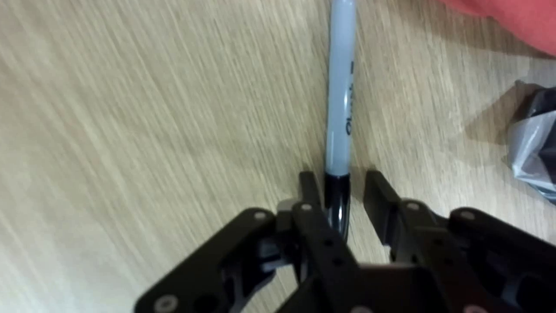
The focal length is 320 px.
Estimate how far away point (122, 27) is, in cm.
13.7
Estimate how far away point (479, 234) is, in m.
0.11
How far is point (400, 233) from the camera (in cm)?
11.9
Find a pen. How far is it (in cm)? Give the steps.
Position in the image: (336, 163)
Edges: (327, 119), (351, 120)
Span in the image = √((351 − 327)² + (120 − 119)²) = 24 px
True span ≈ 1.1 cm
Depth = focal length × true span / span in the image = 320 × 1.1 / 24 = 14.7 cm
